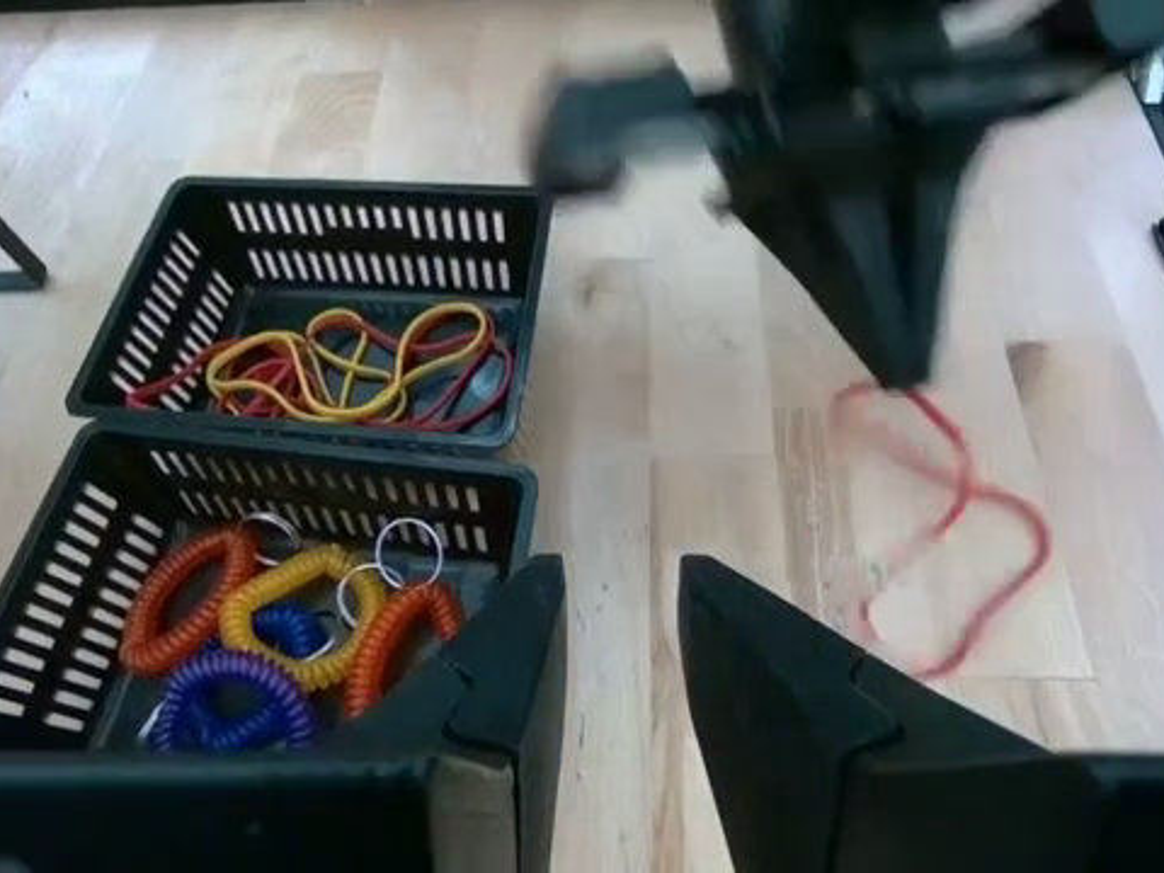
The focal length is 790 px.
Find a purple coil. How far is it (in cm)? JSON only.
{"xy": [190, 728], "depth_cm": 24.5}
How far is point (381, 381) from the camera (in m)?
0.321
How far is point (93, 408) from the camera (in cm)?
26.0
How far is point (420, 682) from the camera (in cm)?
7.0
